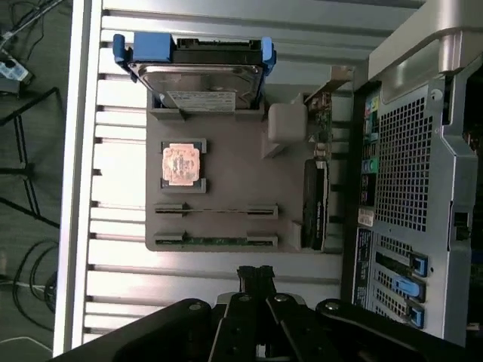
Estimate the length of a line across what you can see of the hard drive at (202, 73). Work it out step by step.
Physical span: about 10.9 cm
Opposite edges: (126, 70), (266, 76)
Span in pixels = sqrt((266 - 126)^2 + (76 - 70)^2) = 140 px
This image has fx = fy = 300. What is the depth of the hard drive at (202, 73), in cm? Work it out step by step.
Distance from the camera = focal length * physical span / span in pixels = 300 * 10.9 / 140 = 23.4 cm
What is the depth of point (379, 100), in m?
0.32
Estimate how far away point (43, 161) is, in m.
1.16
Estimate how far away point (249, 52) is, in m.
0.21
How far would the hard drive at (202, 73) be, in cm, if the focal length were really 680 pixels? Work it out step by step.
Distance from the camera = focal length * physical span / span in pixels = 680 * 10.9 / 140 = 52.9 cm
